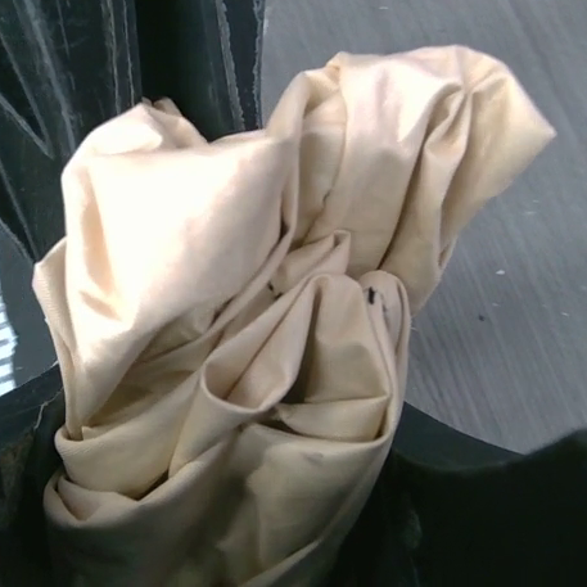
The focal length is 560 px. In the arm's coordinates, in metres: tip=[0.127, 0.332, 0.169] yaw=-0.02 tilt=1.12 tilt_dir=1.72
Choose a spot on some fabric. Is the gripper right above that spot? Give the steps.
Fabric: at (238, 278)
Where the gripper would land: (208, 343)
Error right in the image ≈ 0.032 m
Error up in the image ≈ 0.001 m
Image right, in the arm's axes = (cos(yaw), sin(yaw)) = (cos(-0.02), sin(-0.02)) = (1.000, -0.020)
Image up, in the arm's axes = (-sin(yaw), cos(yaw)) = (0.020, 1.000)
Move = error right * image right + error up * image up = 0.032 * (1.000, -0.020) + 0.001 * (0.020, 1.000) = (0.032, 0.000) m
New position = tip + move = (0.127, 0.332) + (0.032, 0.000) = (0.159, 0.332) m
Distance to move = sqrt(0.032^2 + 0.000^2) = 0.032 m
Lined up (within 0.02 m)? 0.032 >= 0.02, so no
